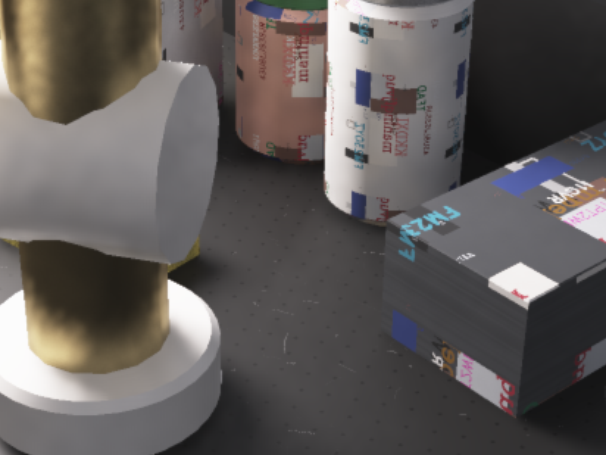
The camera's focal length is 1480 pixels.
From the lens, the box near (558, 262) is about 26 inches away.
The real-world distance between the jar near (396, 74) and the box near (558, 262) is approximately 6 inches.
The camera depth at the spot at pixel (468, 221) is 27 inches.
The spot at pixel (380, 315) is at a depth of 29 inches.
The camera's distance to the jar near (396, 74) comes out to 30 inches.
